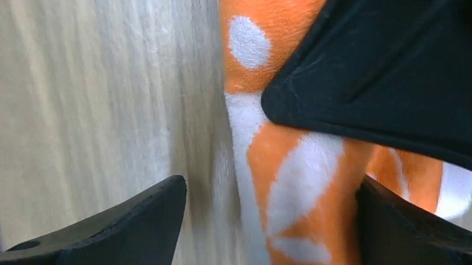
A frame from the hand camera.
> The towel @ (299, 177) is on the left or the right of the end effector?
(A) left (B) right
(B)
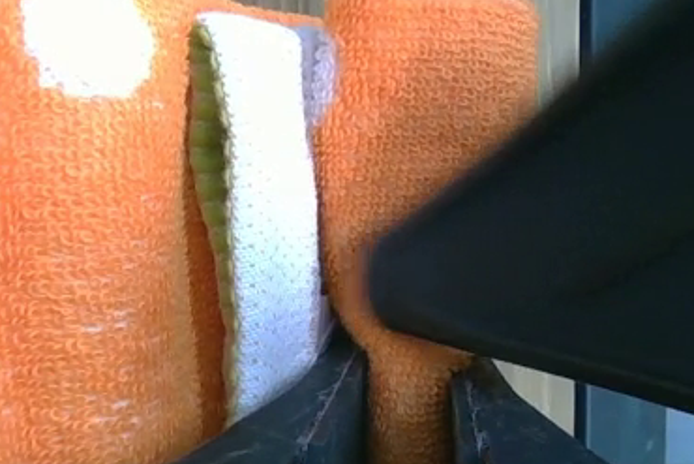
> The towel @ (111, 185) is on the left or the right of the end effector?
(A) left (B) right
(A)
